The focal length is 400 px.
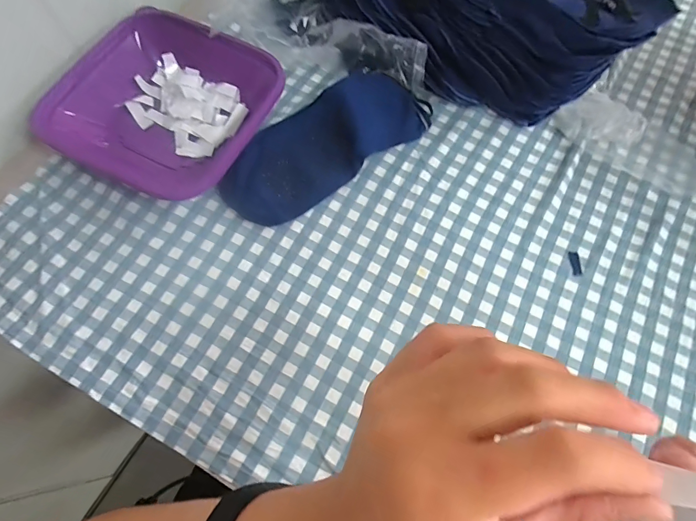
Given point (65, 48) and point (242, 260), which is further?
point (65, 48)

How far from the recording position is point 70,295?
34.1cm

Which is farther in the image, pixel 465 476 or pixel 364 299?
pixel 364 299

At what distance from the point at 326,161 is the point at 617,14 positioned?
289 mm

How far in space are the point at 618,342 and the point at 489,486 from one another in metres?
0.29

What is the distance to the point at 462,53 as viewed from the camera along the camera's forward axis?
1.280 ft

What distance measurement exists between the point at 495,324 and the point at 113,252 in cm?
34.2

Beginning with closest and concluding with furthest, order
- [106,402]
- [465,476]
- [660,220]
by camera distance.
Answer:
[465,476] < [106,402] < [660,220]

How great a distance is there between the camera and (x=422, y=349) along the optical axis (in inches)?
6.88

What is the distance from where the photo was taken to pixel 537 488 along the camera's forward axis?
0.394 feet

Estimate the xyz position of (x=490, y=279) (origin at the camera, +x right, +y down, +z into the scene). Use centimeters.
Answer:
(12.7, 1.7, 35.6)

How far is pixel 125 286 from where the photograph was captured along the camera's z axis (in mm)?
346

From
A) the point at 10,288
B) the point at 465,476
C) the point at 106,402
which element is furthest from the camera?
the point at 10,288

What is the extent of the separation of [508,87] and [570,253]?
6.77 inches

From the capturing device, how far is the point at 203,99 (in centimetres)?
41.2

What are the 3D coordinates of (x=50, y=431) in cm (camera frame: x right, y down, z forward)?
(-48.4, 27.9, 65.0)

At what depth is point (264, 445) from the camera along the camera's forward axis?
302mm

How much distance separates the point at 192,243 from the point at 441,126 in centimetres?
27.3

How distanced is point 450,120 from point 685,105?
0.26 meters

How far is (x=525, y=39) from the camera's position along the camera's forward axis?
365mm

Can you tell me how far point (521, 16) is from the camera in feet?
1.18

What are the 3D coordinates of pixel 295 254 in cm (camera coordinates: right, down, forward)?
(-4.8, -0.5, 36.1)
